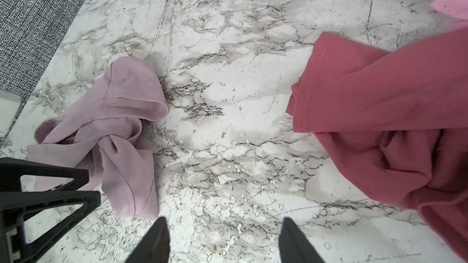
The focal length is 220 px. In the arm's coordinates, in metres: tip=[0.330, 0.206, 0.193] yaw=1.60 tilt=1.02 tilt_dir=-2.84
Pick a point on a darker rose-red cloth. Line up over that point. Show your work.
Darker rose-red cloth: pixel (429, 120)
Going straight down, the gripper lands at: (288, 231)
Offset right in the image ≈ 0.132 m
Offset up in the image ≈ 0.073 m
Image right, in the arm's axes = (cos(yaw), sin(yaw)) = (cos(1.60), sin(1.60)) = (-0.029, 1.000)
Image up, in the arm's axes = (-sin(yaw), cos(yaw)) = (-1.000, -0.029)
Move = offset right × image right + offset up × image up = 0.132 × (-0.029, 1.000) + 0.073 × (-1.000, -0.029) = (-0.077, 0.130) m
Goal = tip + move = (0.330, 0.206) + (-0.077, 0.130) = (0.253, 0.336) m
Distance to move = √((-0.077)² + 0.130²) = 0.151 m
Already lined up (within 0.02 m)? 0.151 ≥ 0.02, so no
